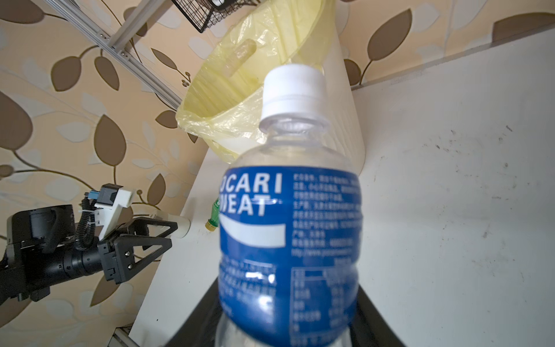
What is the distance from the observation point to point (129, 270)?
0.319 meters

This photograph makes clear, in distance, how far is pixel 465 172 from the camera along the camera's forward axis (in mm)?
327

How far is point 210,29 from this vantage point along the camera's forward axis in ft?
1.754

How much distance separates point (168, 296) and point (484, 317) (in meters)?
0.679

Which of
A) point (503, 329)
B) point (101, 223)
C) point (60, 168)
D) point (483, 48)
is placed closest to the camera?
point (503, 329)

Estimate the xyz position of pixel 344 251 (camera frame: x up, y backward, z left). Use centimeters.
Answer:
(-2.6, -6.5, -2.0)

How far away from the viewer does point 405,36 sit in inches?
17.90

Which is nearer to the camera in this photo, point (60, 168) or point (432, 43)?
point (432, 43)

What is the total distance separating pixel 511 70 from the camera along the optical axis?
1.196 feet

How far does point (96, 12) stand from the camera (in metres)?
0.566

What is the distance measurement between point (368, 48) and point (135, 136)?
2.581 ft

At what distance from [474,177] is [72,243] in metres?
0.683

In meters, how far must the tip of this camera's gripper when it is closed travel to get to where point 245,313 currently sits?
0.036

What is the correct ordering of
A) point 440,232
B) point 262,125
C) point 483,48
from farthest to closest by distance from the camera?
point 483,48 → point 440,232 → point 262,125

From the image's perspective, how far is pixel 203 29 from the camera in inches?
14.47

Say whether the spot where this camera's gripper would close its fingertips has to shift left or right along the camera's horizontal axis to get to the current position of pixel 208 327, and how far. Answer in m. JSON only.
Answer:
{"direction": "left", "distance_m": 0.024}

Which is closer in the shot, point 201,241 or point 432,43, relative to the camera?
point 432,43

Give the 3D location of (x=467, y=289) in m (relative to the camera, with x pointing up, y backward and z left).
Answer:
(-0.154, -0.263, -0.249)

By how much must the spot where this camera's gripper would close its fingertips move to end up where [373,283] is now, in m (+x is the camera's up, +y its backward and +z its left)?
(-0.128, -0.227, -0.147)

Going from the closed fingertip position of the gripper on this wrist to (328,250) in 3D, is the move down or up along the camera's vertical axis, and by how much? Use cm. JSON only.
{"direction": "up", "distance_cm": 2.6}

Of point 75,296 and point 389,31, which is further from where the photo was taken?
point 75,296

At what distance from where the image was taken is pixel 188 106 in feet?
1.037

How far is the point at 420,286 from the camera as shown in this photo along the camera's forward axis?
0.289m

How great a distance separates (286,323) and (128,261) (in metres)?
0.381

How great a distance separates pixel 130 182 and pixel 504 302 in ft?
2.991

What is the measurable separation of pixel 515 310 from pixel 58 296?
0.928 metres

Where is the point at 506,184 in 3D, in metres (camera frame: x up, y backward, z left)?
(-0.023, -0.292, -0.335)
